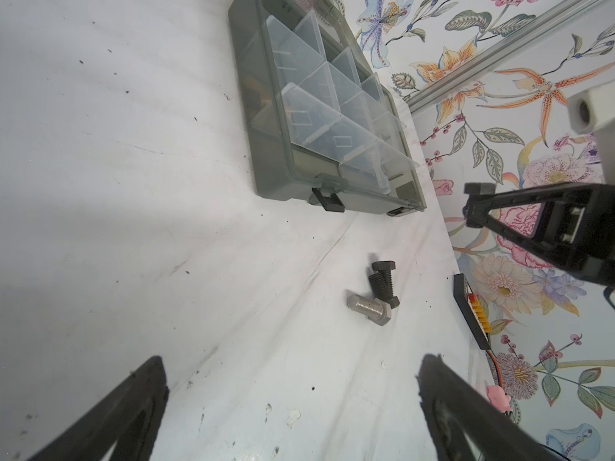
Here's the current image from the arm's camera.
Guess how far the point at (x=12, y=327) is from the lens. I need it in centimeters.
Maybe 9.8 centimeters.
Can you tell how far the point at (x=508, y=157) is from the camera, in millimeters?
About 656 millimeters.
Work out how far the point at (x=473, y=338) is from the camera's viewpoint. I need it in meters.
0.566 meters or so.
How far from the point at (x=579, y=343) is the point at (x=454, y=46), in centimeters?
That's roughly 68.1 centimeters.
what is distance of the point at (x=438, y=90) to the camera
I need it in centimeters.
The camera is 74.0 centimeters from the point at (x=438, y=90).
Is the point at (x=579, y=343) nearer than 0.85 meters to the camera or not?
Yes.
